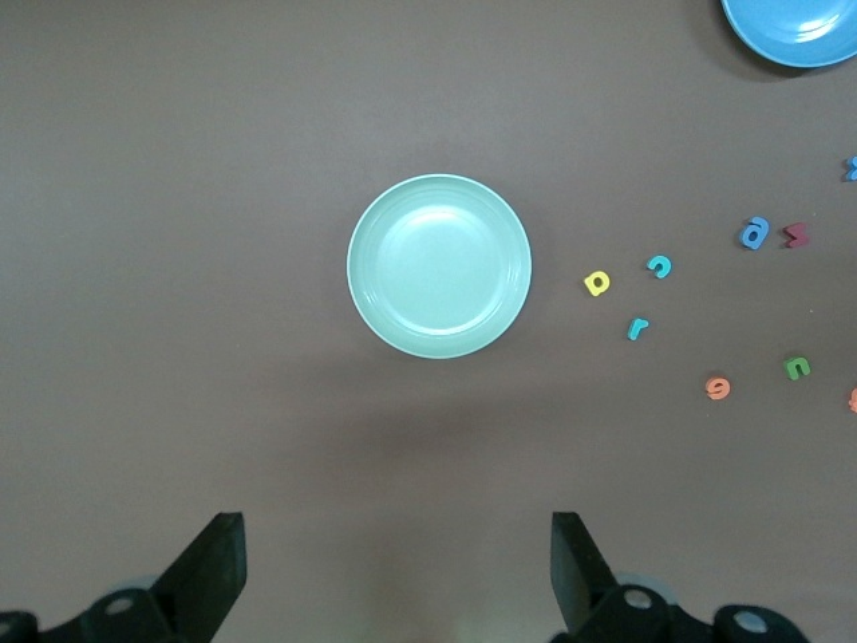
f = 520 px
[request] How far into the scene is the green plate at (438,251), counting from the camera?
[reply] Approximately 57.2 centimetres.
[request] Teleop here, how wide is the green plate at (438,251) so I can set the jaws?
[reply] Approximately 19.7 centimetres.
